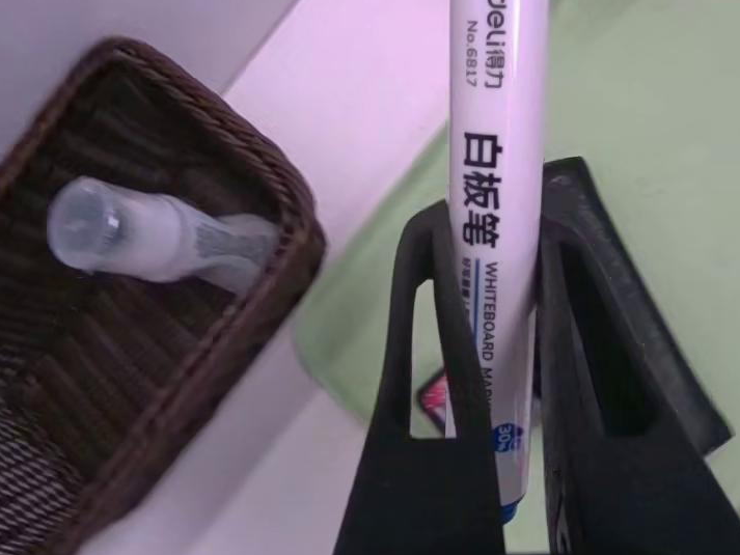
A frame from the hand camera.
what is distance of the surface at x=701, y=50 to the camera
In mm, please. Roughly is fine.
362 mm
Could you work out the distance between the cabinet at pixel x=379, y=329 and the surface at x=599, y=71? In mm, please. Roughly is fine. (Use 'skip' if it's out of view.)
skip
What distance separates the white whiteboard marker from the camera? In mm, please. Roughly is fine. (Use 'skip' if it's out of view.)
111 mm
